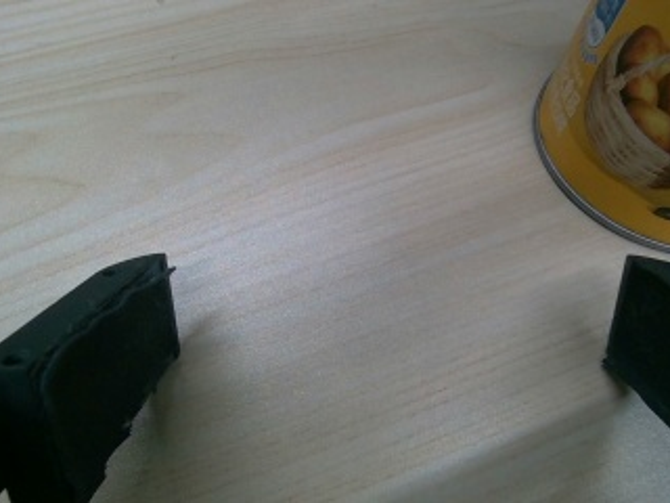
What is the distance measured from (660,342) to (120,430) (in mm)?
88

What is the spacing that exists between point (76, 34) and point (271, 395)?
13.1 cm

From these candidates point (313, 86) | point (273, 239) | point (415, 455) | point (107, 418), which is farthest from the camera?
point (313, 86)

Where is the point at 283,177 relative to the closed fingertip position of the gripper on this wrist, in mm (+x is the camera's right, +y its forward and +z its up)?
(-28, 9, 26)

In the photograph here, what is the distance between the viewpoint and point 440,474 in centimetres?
9.0

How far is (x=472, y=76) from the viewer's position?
0.439 feet

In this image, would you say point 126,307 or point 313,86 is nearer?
point 126,307

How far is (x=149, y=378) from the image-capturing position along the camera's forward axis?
79 millimetres

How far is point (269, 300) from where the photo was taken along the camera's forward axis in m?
0.107

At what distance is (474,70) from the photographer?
135mm

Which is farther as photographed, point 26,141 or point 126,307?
point 26,141

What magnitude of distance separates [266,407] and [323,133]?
2.89 inches

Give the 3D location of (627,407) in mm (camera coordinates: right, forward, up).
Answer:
(63, 94, -33)

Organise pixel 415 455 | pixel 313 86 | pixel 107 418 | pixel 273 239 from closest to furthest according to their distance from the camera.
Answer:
pixel 107 418 → pixel 415 455 → pixel 273 239 → pixel 313 86

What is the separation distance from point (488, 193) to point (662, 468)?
0.231 feet

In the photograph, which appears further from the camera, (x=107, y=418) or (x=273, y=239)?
(x=273, y=239)

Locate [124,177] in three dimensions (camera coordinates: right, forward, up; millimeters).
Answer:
(-56, 122, 20)

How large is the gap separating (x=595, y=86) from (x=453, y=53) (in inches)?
2.06

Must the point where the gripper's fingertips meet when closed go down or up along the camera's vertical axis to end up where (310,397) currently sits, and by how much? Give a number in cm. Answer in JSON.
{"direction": "down", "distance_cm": 2.5}

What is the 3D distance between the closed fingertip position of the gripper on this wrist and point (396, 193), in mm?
22

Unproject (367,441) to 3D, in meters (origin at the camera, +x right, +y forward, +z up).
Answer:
(0.007, 0.093, -0.039)

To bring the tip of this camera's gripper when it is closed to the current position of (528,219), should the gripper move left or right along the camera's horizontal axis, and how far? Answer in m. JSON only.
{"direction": "right", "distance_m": 0.034}

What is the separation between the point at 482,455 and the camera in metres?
0.091

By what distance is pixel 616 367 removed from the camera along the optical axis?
0.092 metres

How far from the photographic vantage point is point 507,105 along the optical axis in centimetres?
12.9

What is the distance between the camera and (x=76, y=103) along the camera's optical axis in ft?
0.439

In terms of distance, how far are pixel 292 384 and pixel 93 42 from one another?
12.4cm
